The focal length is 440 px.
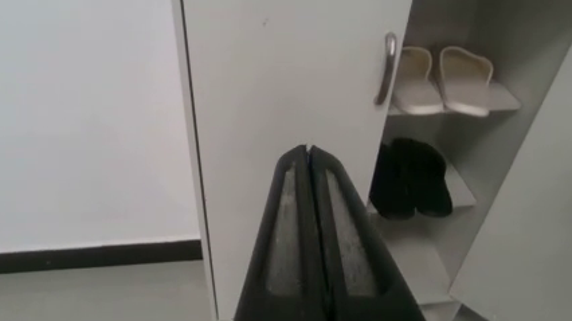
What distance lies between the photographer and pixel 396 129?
0.976 metres

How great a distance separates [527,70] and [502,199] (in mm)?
211

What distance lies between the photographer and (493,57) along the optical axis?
2.560 ft

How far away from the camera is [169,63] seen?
0.791 metres

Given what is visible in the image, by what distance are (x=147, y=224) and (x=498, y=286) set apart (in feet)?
2.550

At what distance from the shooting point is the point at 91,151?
0.892m

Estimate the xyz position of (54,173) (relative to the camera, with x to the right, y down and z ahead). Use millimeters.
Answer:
(-494, 29, 915)

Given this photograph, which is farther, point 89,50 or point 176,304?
point 176,304

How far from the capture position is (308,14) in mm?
474

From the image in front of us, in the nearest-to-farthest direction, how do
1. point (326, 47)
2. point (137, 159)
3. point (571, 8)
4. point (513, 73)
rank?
1. point (326, 47)
2. point (571, 8)
3. point (513, 73)
4. point (137, 159)

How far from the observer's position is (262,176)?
0.604 metres

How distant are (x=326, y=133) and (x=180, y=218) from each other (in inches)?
23.27

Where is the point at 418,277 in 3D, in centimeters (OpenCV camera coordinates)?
(29.1, 25.9, 96.5)

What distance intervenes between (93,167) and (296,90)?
583 mm

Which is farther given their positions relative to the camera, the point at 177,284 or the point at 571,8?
the point at 177,284

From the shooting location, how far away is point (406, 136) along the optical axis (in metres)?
0.985

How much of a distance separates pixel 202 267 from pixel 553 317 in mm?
774

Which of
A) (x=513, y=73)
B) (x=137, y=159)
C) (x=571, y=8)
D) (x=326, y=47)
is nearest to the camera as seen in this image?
(x=326, y=47)

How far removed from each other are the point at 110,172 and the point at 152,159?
0.098m

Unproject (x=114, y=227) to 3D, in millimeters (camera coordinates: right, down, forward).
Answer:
(-414, 163, 1037)

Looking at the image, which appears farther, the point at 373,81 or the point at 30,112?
the point at 30,112

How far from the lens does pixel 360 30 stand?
1.631 feet

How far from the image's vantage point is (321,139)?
582 millimetres
